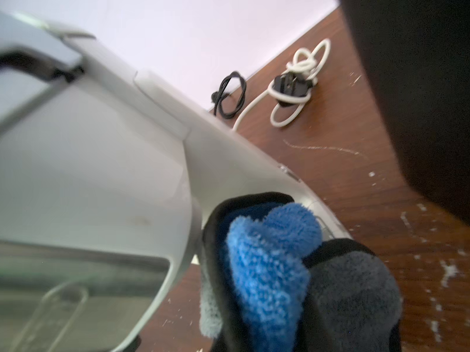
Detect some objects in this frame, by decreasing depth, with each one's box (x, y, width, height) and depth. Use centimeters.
white power cord: [232, 39, 99, 92]; 27.5 cm
black power plug: [273, 72, 40, 36]; 27.2 cm

